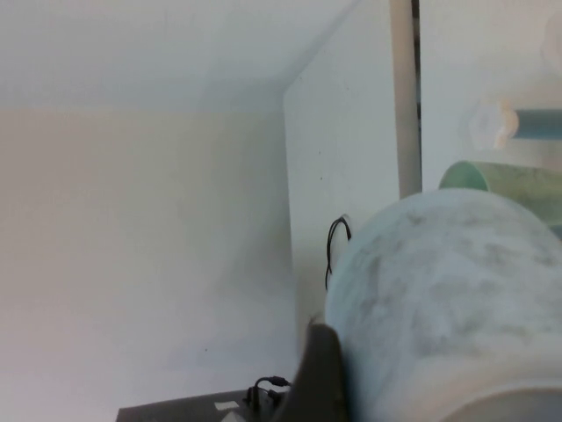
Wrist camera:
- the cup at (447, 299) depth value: 90 mm
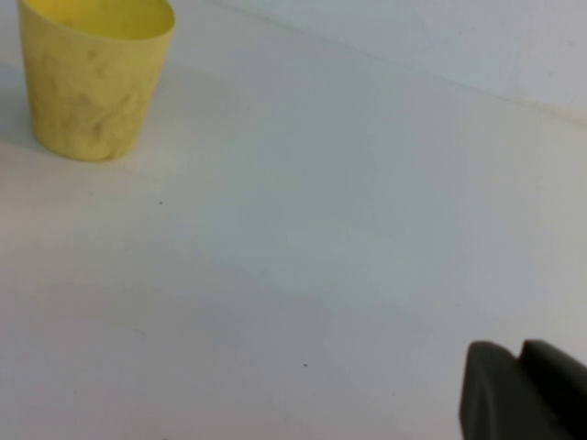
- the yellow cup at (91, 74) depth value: 269 mm
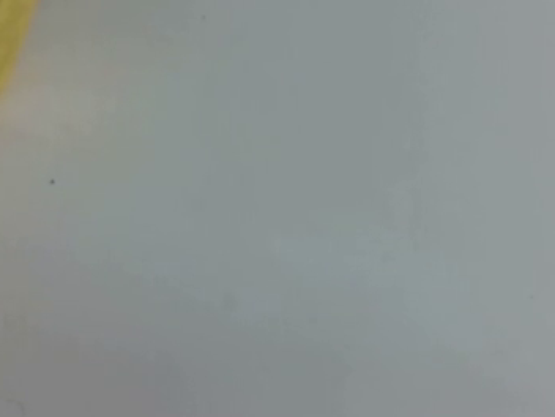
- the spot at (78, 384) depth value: 265 mm
